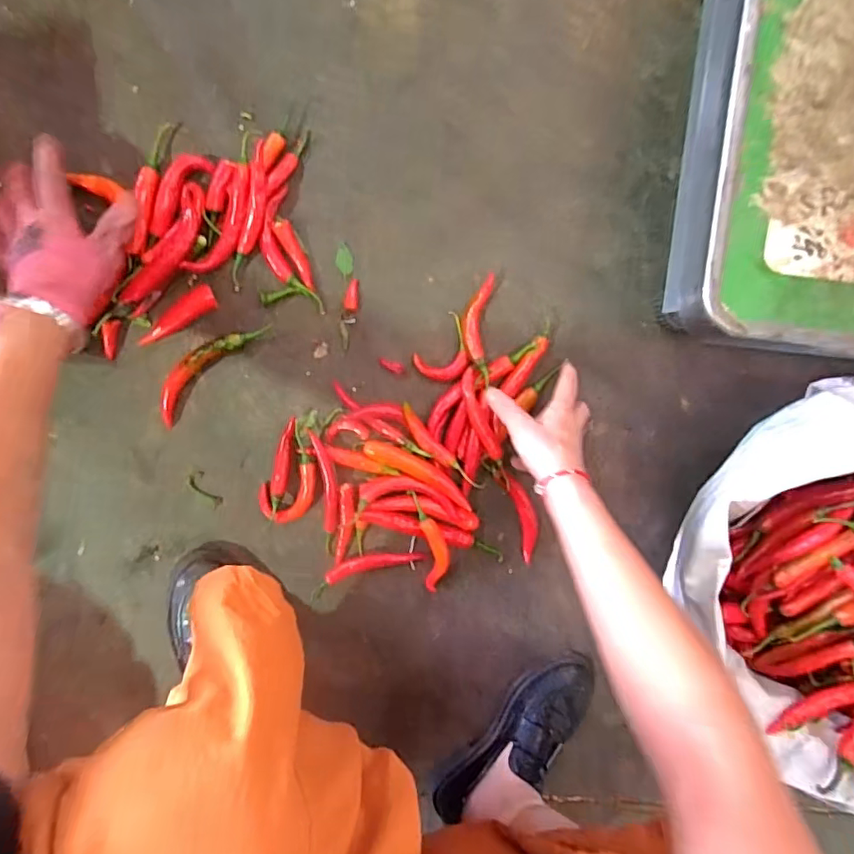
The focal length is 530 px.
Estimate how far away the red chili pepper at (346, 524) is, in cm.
57.7
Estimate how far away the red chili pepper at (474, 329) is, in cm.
55.9
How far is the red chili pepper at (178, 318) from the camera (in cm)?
52.4
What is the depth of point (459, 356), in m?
0.555
